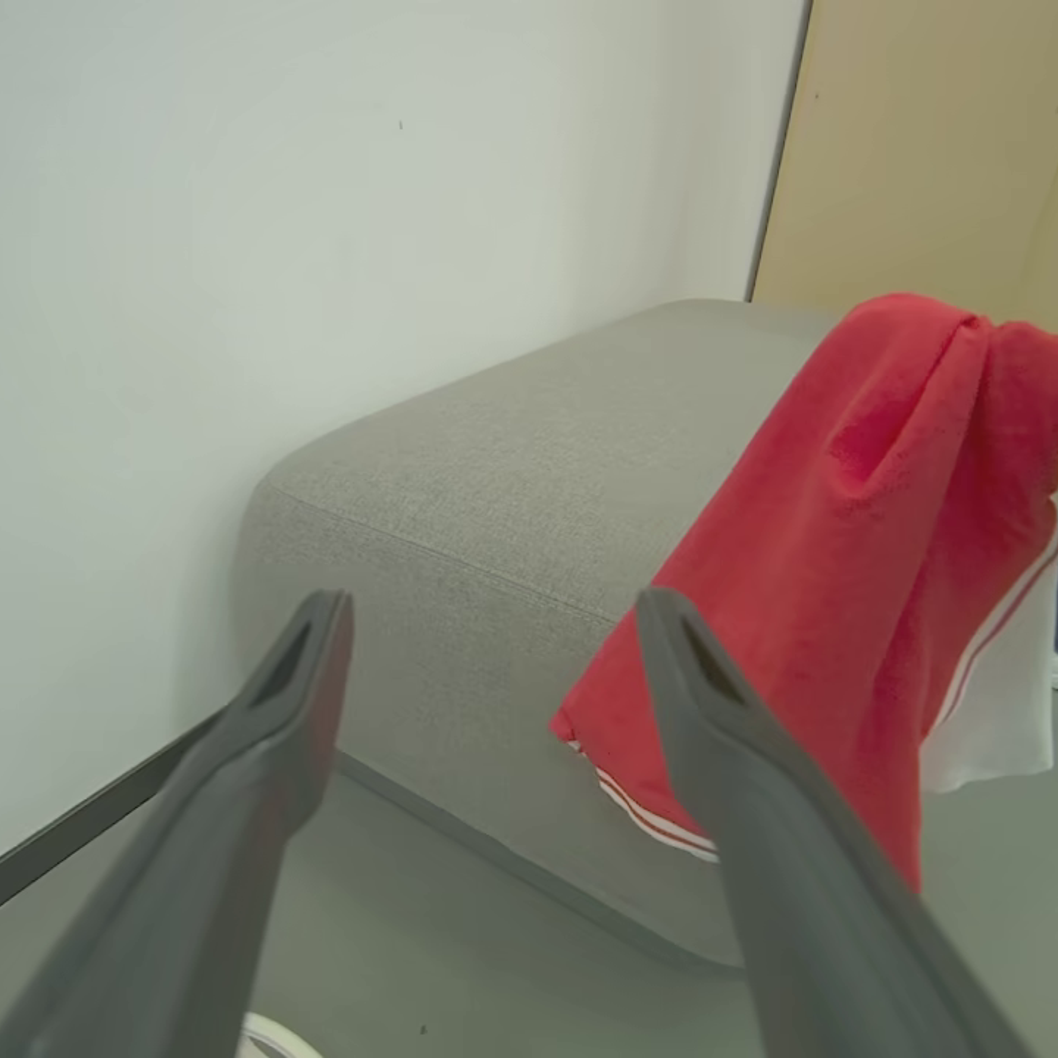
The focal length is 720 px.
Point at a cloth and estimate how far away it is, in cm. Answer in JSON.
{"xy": [866, 556], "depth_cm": 23.2}
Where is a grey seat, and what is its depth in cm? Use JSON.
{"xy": [500, 501], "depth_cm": 53.2}
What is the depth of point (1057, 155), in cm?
148.7
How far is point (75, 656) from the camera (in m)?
0.585
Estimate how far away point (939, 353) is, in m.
0.238
